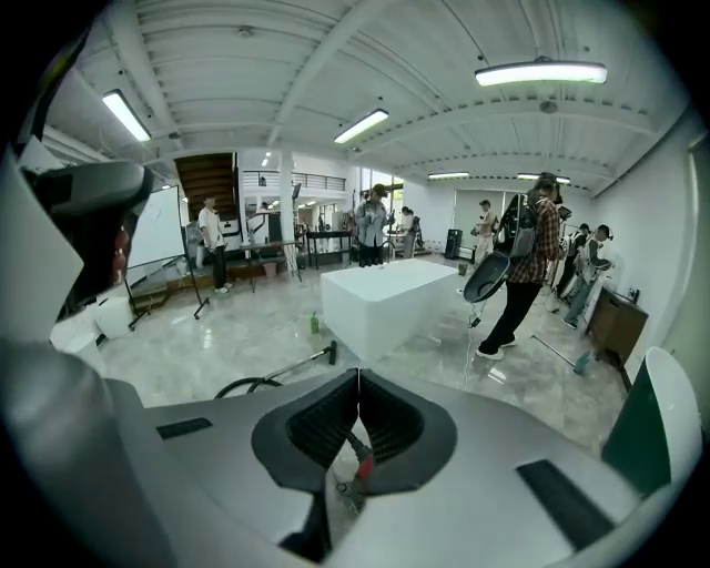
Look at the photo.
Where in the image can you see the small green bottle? x=313, y=323
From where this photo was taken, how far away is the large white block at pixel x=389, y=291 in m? 1.25m.
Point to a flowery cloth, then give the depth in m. No flowery cloth in view.
